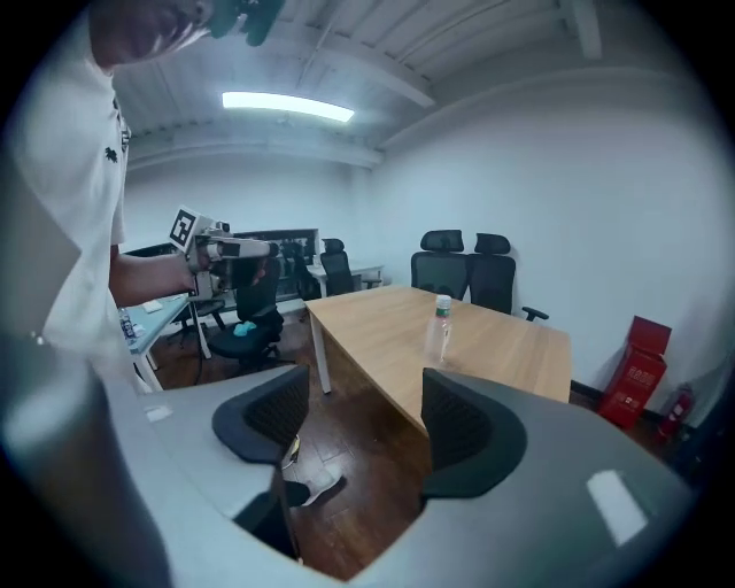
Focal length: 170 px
table pixel: (x=378, y=332)
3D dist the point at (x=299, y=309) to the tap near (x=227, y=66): Not in the image
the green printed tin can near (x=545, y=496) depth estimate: No green printed tin can in this image
